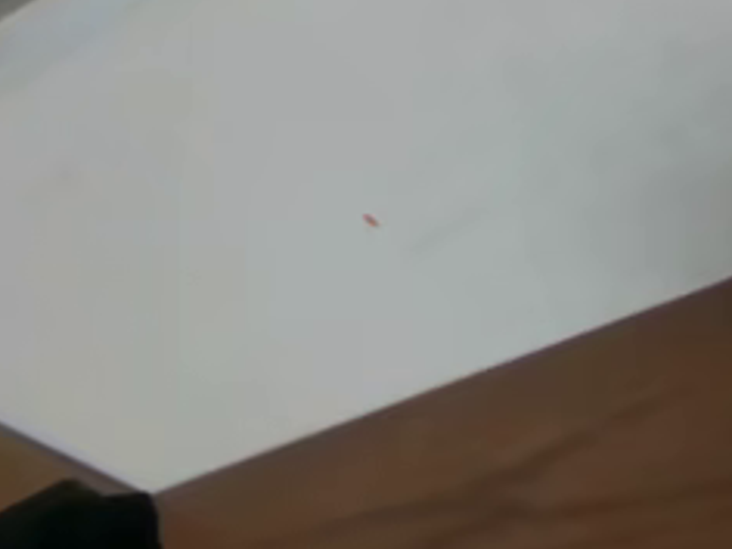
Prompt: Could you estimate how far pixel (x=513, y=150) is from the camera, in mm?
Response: ~544 millimeters

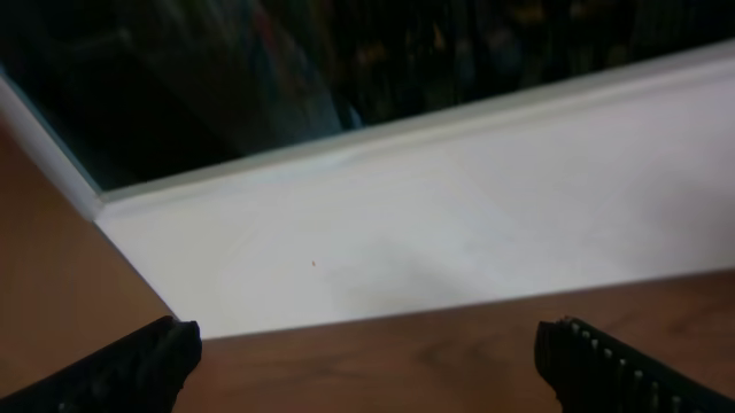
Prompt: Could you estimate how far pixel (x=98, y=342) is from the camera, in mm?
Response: ~633 millimeters

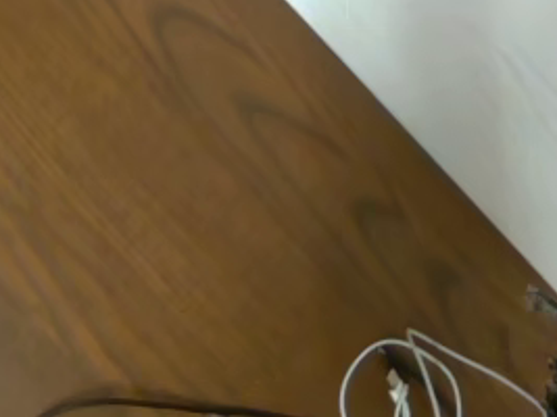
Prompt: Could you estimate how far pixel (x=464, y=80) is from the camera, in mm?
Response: ~555 millimeters

